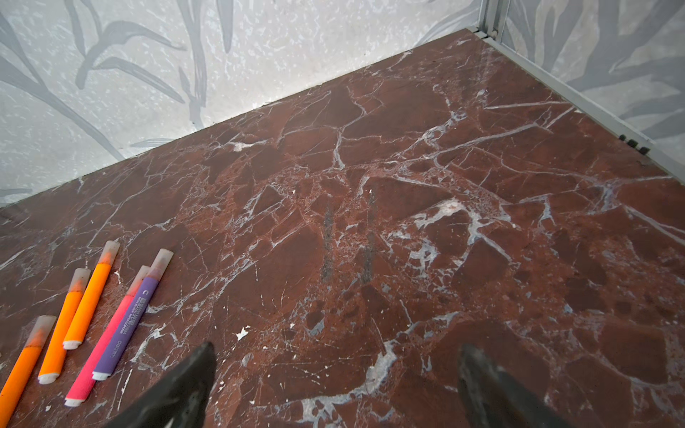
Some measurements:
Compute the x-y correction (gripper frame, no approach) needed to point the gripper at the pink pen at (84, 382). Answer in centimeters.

24.6 cm to the left, 15.8 cm down

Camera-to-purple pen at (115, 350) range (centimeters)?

25.0 cm

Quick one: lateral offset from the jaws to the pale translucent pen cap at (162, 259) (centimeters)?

21.2 cm to the left

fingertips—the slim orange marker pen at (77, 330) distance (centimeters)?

35.5 cm

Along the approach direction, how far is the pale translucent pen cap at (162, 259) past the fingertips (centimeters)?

18.9 cm

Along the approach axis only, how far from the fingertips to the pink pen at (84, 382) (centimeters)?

8.4 cm

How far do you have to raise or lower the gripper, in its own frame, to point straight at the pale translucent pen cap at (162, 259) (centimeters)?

9.5 cm down

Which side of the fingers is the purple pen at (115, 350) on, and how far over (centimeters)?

22.5 cm to the left

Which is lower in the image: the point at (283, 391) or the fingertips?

the point at (283, 391)

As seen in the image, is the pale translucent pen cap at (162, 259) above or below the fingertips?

above

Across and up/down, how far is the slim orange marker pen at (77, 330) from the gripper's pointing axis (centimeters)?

29.3 cm to the left, 14.8 cm down

